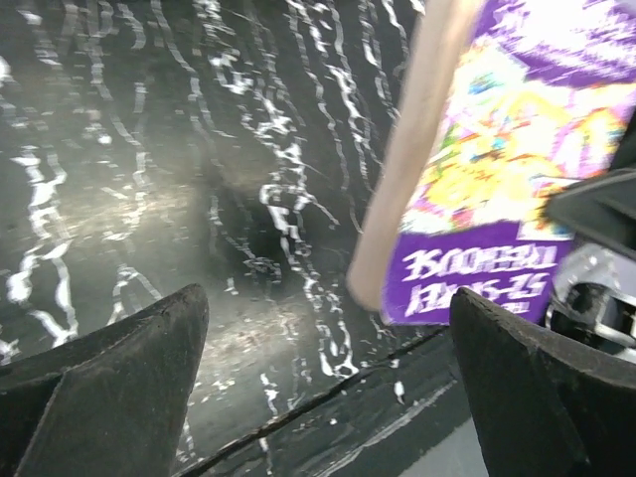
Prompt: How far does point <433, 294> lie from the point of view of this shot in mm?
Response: 249

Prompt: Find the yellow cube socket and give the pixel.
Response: Not in the image

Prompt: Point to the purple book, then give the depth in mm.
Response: <508, 170>, 238 millimeters

